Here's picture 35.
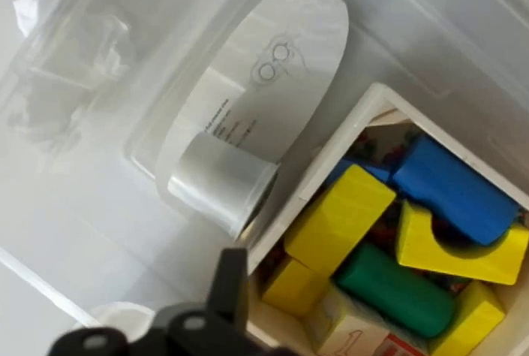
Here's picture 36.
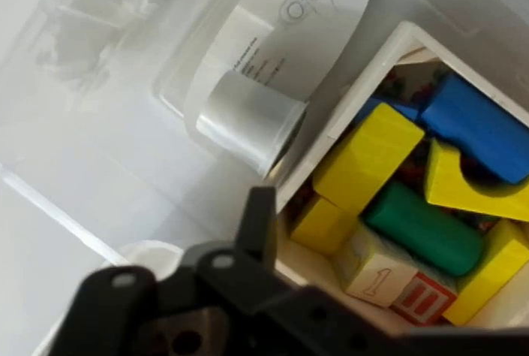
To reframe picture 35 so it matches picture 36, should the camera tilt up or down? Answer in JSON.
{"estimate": "down"}
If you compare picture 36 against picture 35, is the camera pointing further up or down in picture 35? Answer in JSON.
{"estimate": "up"}
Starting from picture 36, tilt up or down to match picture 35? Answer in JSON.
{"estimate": "up"}
